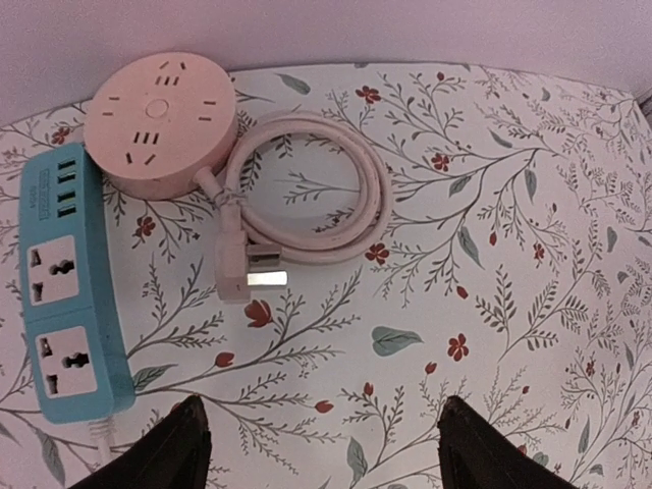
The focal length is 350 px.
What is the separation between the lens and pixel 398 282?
21.0cm

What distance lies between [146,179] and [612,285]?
15.14 inches

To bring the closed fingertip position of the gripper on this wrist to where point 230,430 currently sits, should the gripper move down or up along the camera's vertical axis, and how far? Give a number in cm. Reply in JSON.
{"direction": "down", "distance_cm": 5.3}

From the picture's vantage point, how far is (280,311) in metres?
0.193

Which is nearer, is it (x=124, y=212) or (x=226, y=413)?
(x=226, y=413)

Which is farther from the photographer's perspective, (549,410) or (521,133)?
(521,133)

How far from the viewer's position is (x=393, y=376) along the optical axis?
0.193 m

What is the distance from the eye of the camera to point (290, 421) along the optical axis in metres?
0.175

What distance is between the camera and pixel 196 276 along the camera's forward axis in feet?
0.625

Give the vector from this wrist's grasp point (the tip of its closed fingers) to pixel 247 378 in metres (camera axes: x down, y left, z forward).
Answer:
(0.024, 0.042, 0.086)

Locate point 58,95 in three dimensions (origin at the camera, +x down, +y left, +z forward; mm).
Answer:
(-109, 200, 195)

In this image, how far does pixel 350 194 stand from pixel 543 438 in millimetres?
232

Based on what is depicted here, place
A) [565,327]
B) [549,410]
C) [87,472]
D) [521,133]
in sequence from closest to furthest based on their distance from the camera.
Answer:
[87,472] → [549,410] → [565,327] → [521,133]

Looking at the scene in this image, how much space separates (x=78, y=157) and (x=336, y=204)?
0.538 ft

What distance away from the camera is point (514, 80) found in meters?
0.297

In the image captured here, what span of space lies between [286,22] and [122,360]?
0.237 m

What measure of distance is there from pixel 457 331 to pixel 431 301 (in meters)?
0.028

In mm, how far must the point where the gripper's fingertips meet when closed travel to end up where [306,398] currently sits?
96

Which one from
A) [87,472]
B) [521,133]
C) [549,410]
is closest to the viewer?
[87,472]

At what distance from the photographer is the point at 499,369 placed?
204mm

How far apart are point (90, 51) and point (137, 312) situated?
175 mm

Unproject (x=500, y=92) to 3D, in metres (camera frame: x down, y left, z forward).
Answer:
(-0.142, -0.172, 0.285)

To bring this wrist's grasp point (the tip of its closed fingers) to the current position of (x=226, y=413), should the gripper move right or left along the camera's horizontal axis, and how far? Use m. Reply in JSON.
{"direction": "left", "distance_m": 0.053}

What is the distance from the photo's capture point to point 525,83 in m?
0.300

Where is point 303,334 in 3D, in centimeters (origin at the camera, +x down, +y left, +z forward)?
(5.4, 1.1, 19.1)

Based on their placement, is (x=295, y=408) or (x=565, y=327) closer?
(x=295, y=408)

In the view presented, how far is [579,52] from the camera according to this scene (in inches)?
10.88
